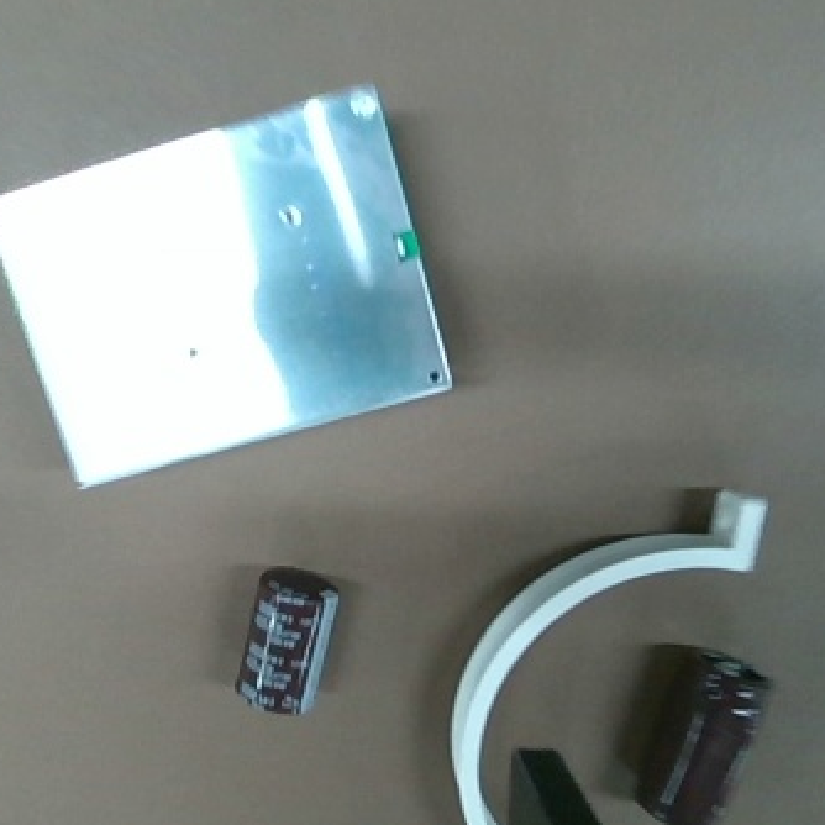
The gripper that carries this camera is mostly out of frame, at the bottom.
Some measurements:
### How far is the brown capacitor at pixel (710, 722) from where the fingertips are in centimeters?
My estimate: 24.3 centimetres.

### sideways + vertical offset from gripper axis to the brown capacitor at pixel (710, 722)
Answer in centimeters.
Go 16.1 centimetres to the right and 5.5 centimetres down.

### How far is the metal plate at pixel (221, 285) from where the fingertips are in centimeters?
My estimate: 18.4 centimetres.

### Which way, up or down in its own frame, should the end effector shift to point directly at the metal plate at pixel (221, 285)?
In the end effector's frame, the vertical direction toward the metal plate at pixel (221, 285) is up.

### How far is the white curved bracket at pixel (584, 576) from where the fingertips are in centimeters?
My estimate: 20.8 centimetres.

